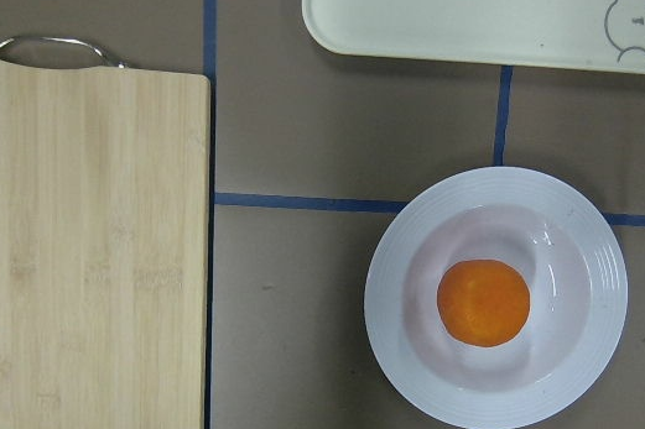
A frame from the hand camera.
Operator: How far into the scene is the orange, counting from the camera, in cm? Number only.
Robot: 43.6
Operator: How far into the scene is the round plate, counting from the camera, in cm? Number only.
Robot: 48.0
Operator: Any idea how wide the orange is, in cm? Number only.
Robot: 7.2
Operator: How much is the width of the round plate, in cm? Number only.
Robot: 22.1
Operator: How far is the round plate near (520, 218) away from the orange near (482, 294), in cm? Number only.
Robot: 8.7
